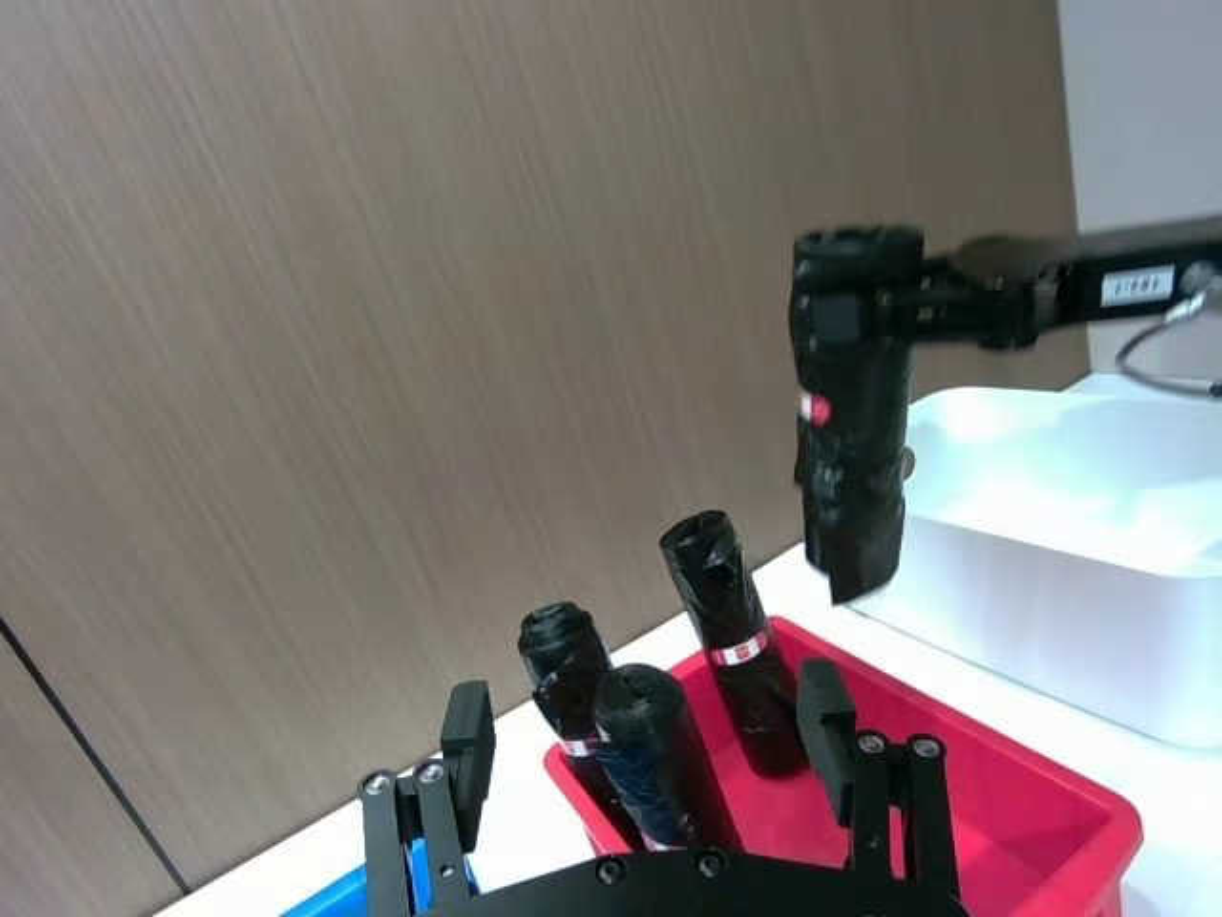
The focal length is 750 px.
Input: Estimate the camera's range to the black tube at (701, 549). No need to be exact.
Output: ~41 centimetres
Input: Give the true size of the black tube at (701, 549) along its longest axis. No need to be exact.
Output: ~16 centimetres
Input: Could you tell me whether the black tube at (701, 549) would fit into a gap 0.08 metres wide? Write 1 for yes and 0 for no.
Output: 1
